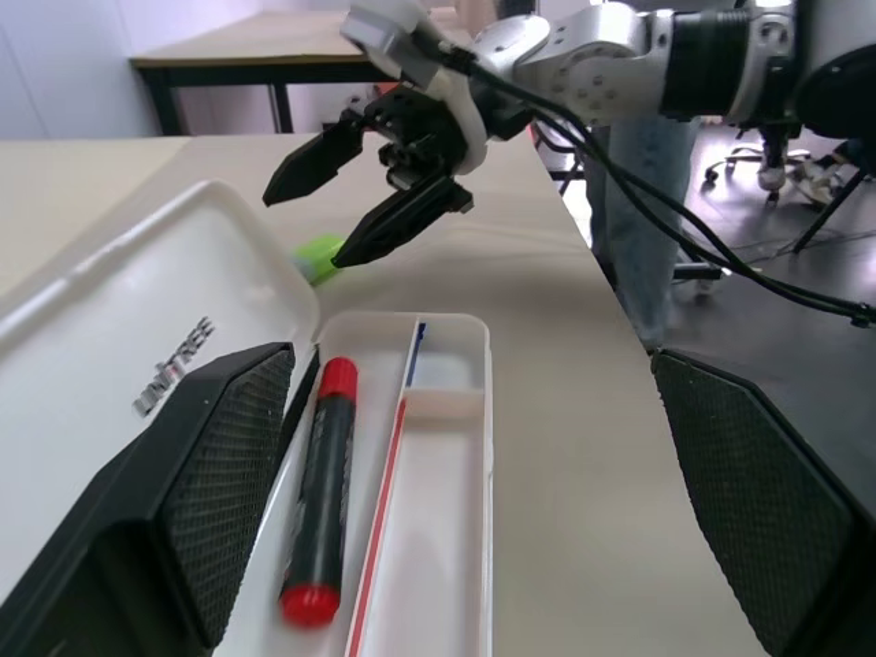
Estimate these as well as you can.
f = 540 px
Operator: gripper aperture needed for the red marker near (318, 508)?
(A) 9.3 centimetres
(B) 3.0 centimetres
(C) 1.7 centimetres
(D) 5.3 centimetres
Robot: (C) 1.7 centimetres
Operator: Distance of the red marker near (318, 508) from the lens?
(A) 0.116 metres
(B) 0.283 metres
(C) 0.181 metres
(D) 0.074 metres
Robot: (C) 0.181 metres
